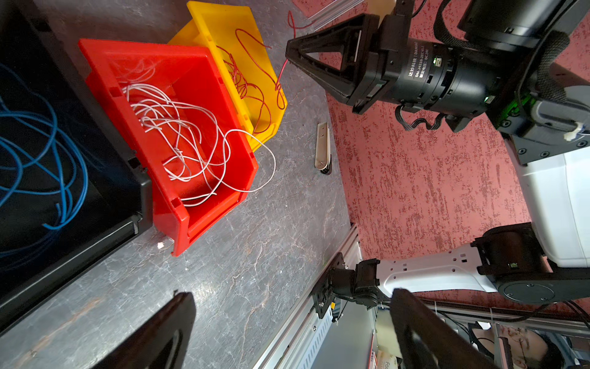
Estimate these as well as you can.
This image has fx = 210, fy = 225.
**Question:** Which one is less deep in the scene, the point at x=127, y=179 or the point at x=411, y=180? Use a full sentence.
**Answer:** Between the point at x=411, y=180 and the point at x=127, y=179, the nearer to the camera turns out to be the point at x=127, y=179.

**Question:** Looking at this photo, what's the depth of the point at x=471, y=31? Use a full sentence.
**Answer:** The picture puts the point at x=471, y=31 at a depth of 7.1 in.

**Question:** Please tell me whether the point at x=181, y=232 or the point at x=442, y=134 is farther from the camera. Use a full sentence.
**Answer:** Measured from the camera, the farther of the point at x=181, y=232 and the point at x=442, y=134 is the point at x=442, y=134.

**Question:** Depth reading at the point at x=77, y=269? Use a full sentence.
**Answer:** From the look of it, the point at x=77, y=269 is 6.1 in from the camera.

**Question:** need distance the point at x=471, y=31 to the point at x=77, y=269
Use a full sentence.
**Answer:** The straight-line distance between the point at x=471, y=31 and the point at x=77, y=269 is 14.5 in.

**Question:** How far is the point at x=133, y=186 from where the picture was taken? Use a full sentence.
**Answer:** The camera depth at the point at x=133, y=186 is 6.5 in.

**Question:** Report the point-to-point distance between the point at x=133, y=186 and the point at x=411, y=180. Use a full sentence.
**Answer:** From the point at x=133, y=186 to the point at x=411, y=180 it is 30.2 in.

